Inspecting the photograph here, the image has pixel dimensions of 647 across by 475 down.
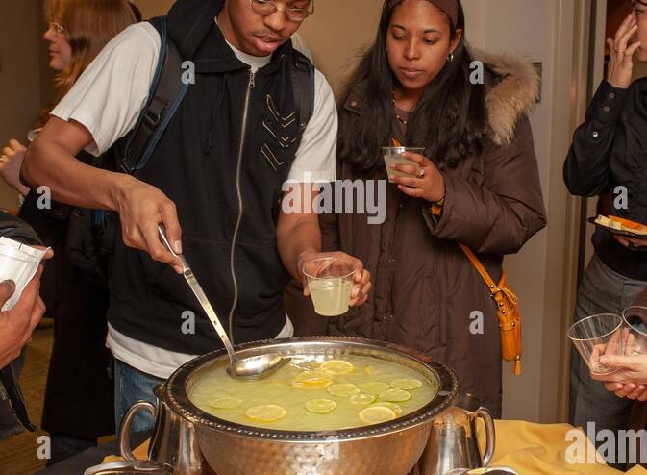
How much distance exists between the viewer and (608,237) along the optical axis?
3.13 m

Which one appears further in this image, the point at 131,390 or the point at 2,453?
the point at 2,453

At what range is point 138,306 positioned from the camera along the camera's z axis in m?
2.50

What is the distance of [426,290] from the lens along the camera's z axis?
9.64 feet

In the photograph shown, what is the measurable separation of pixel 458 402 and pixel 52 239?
2095 millimetres

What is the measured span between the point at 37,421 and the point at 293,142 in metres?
3.17

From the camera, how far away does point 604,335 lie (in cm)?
185

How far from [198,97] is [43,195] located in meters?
1.00

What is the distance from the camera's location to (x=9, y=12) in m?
7.43

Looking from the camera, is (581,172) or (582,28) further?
(582,28)

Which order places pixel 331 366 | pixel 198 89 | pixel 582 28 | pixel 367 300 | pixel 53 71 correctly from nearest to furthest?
pixel 331 366 → pixel 198 89 → pixel 367 300 → pixel 582 28 → pixel 53 71

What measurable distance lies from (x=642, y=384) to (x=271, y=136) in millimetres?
1156

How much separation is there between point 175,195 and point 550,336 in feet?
7.83

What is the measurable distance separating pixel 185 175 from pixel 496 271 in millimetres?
1121

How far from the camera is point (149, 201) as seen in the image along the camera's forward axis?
6.46 ft

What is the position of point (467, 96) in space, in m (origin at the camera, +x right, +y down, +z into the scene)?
(0.46, -0.45, 3.00)

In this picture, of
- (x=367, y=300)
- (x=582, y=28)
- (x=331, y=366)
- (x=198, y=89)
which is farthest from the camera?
(x=582, y=28)

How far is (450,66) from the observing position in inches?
119

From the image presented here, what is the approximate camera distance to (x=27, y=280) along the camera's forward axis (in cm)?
151

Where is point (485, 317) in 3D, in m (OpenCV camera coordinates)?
(0.51, 0.25, 2.98)

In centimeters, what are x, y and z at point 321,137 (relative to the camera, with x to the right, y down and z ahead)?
(0, -28, 262)

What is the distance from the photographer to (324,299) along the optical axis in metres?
2.02

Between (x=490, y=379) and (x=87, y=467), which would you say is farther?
(x=490, y=379)
